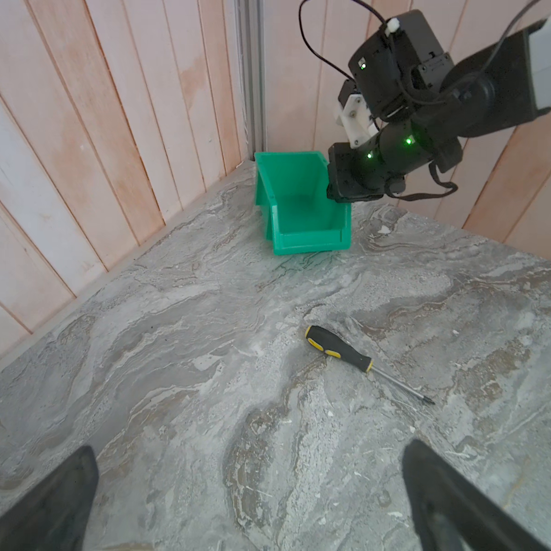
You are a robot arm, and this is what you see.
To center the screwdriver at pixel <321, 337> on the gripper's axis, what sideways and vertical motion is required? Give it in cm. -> 9.1 right, 14.3 down
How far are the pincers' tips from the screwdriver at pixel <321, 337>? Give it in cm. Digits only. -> 30.5
